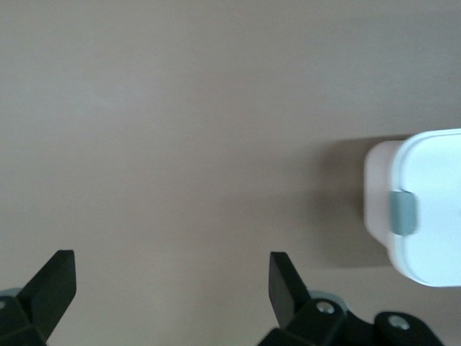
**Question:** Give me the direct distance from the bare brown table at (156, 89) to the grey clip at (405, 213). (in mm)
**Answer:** 466 millimetres

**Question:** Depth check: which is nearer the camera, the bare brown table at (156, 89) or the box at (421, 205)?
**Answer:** the box

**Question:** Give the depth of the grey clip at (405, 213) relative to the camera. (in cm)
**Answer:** 49.1 centimetres

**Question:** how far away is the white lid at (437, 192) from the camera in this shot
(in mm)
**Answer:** 490 millimetres

